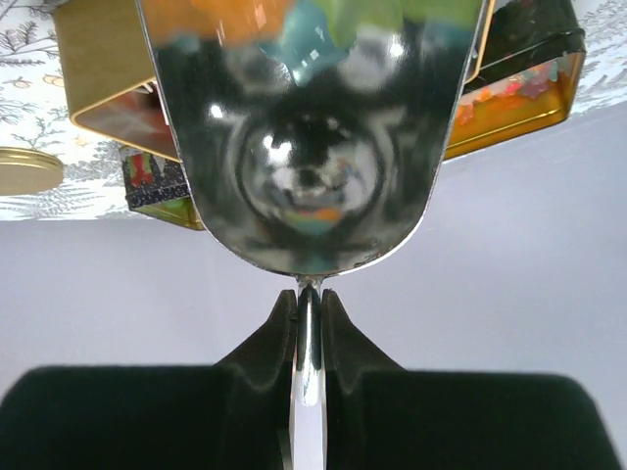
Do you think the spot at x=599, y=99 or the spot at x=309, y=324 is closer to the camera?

the spot at x=309, y=324

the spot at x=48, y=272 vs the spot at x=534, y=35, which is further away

the spot at x=48, y=272

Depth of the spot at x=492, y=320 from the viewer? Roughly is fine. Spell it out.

six hundred sixty-seven millimetres

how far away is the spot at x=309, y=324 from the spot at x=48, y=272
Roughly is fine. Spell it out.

five hundred fifty millimetres

